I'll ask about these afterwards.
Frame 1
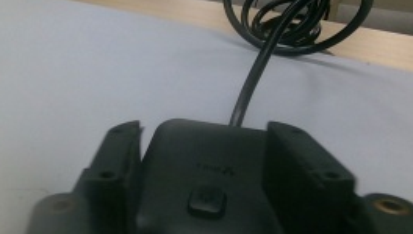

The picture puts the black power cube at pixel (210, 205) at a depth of 11.6 centimetres.
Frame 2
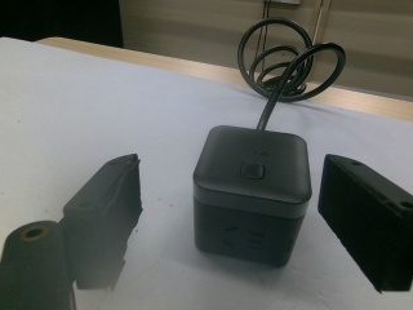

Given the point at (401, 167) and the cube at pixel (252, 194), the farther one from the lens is the point at (401, 167).
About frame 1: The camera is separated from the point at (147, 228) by 11.2 centimetres.
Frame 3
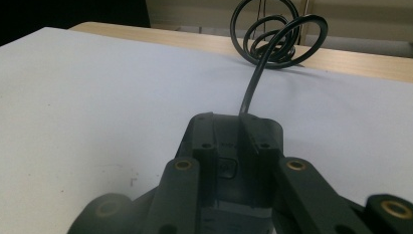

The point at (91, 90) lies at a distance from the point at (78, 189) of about 15.2 centimetres.
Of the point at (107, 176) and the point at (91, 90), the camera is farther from the point at (91, 90).
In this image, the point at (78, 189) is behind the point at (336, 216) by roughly 13.0 centimetres.
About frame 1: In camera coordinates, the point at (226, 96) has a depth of 25.3 centimetres.
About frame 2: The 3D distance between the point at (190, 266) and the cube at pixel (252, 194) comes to 6.4 centimetres.
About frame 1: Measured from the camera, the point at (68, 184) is 19.2 centimetres away.
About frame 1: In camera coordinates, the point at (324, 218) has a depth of 7.4 centimetres.
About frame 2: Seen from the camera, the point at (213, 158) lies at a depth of 15.4 centimetres.
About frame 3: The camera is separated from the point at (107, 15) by 99.0 centimetres.
